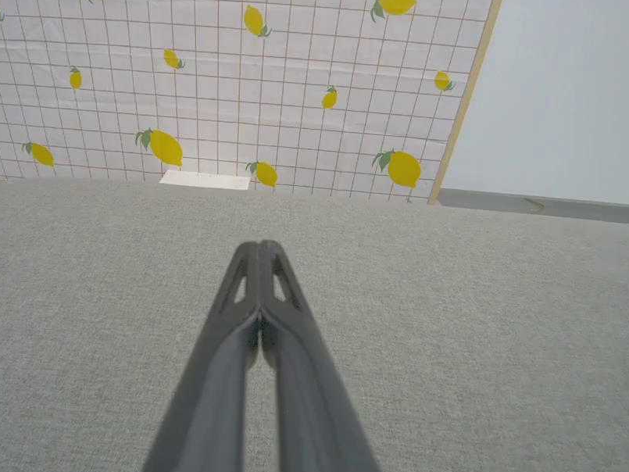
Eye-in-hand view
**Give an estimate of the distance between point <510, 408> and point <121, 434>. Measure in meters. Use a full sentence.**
The Euclidean distance from point <510, 408> to point <121, 434> measures 0.232 m.

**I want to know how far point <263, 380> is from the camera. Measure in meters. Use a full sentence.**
Judging by eye, point <263, 380> is 0.237 m from the camera.

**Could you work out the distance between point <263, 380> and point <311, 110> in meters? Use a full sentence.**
The segment joining point <263, 380> and point <311, 110> has a length of 0.768 m.

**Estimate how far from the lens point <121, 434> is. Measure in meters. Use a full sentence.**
Point <121, 434> lies at roughly 0.198 m from the camera.

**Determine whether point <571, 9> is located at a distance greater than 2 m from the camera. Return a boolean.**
false

